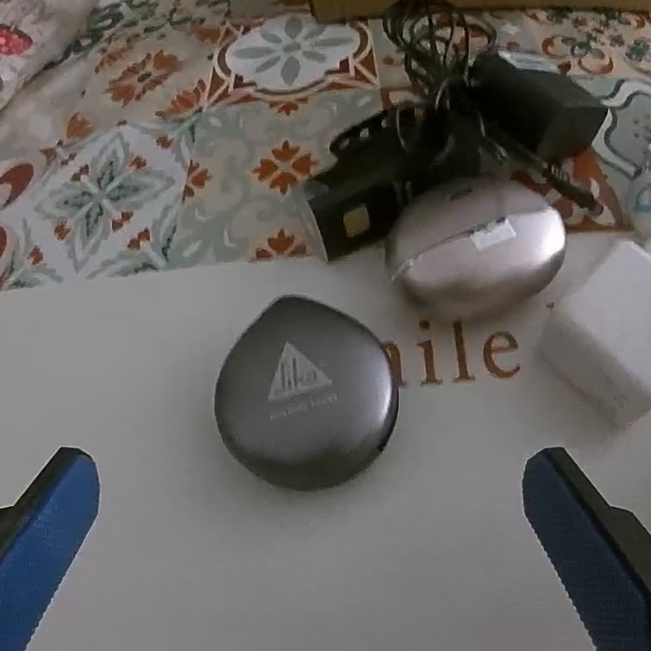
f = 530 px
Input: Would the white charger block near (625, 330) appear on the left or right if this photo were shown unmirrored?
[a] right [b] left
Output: a
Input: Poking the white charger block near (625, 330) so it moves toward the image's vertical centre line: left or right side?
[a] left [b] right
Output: b
